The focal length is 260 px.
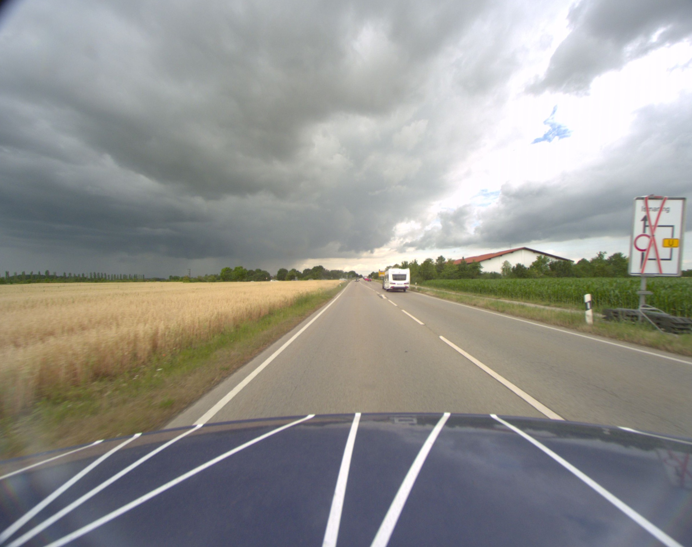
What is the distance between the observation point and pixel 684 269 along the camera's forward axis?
20.3 ft

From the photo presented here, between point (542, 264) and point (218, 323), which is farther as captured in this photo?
point (542, 264)

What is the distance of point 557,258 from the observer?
232ft

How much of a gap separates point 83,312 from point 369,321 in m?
8.51

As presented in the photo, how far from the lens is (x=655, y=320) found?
1003cm

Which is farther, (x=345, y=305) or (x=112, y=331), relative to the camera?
(x=345, y=305)

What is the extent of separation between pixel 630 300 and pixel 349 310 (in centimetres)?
1384

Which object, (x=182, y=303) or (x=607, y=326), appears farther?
(x=182, y=303)

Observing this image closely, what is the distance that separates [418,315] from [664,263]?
24.4 ft

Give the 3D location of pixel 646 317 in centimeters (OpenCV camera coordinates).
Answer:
(1390, 205, 1139)

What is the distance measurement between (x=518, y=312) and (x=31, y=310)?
658 inches

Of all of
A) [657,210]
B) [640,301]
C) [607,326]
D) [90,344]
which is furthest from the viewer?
[640,301]

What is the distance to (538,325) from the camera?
28.7 ft

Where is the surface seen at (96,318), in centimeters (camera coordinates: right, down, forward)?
(-592, 108, 656)

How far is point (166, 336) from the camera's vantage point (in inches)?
216

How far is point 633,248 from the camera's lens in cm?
648

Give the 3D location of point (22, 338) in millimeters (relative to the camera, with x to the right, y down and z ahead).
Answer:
(-5409, 1087, 4668)

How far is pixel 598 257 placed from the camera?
68402 mm

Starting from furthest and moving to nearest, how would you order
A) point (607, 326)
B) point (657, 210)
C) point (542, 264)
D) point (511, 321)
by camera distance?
1. point (542, 264)
2. point (511, 321)
3. point (607, 326)
4. point (657, 210)

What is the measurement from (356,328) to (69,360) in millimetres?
6510

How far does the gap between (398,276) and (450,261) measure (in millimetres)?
38773

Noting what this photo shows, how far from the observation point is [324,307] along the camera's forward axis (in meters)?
15.6

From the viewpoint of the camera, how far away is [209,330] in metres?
6.90
